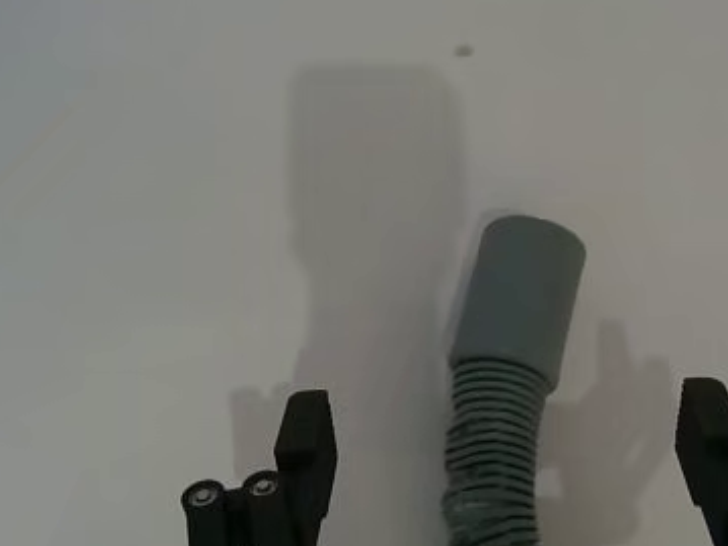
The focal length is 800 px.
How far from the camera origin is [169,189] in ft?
0.79

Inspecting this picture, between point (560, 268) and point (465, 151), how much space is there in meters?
0.06

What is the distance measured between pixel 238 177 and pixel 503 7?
10.4cm

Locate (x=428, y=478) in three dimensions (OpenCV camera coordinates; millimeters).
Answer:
(18, 55, 212)

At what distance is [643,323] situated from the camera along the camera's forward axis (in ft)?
0.73

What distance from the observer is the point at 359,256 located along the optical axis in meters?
0.23

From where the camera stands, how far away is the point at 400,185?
0.787 ft

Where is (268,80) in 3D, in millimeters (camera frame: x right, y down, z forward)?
(-28, -58, 252)

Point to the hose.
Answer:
[489,492]

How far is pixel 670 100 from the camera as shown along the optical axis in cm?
25.0

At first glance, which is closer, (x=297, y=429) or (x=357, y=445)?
(x=297, y=429)

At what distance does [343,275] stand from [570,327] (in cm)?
6.7

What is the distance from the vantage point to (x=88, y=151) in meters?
0.24

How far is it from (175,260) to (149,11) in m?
0.08

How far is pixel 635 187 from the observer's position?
0.784ft

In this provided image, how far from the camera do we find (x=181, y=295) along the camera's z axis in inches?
9.02
